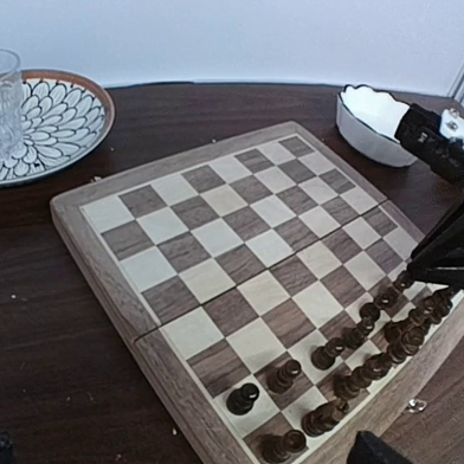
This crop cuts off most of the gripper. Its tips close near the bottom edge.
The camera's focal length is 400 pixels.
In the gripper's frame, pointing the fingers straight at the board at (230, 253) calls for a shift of 0.035 m to the right and 0.036 m down.
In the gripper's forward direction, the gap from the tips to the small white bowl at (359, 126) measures 0.386 m.
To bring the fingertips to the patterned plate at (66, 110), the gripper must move 0.130 m to the left, 0.061 m up and 0.380 m forward.
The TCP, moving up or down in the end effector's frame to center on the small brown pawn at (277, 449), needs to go 0.097 m down.
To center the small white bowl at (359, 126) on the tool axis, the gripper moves 0.208 m to the right and 0.050 m up.
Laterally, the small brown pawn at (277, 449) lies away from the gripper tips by 0.054 m to the right.
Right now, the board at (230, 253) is 0.213 m from the gripper tips.
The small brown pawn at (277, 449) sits 0.202 m from the camera.
